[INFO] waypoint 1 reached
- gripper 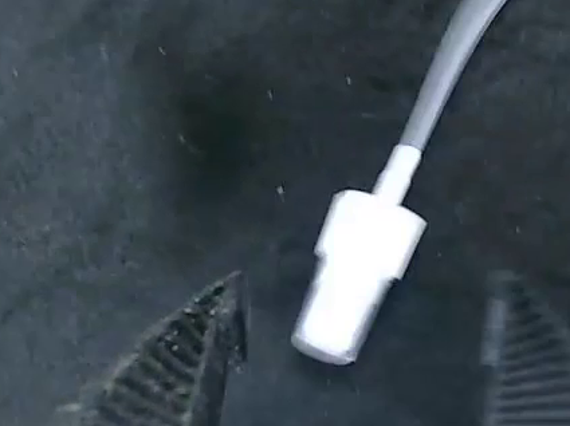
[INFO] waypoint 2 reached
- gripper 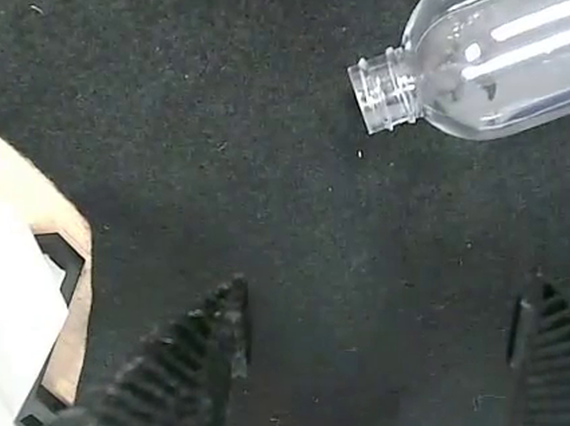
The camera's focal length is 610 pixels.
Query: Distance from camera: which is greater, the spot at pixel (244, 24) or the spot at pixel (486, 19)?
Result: The spot at pixel (244, 24)
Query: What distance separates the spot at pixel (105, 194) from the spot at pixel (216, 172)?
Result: 36 mm
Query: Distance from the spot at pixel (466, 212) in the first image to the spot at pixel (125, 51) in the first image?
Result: 116 mm
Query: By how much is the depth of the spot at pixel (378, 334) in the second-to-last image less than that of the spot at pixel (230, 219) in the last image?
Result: 29 mm
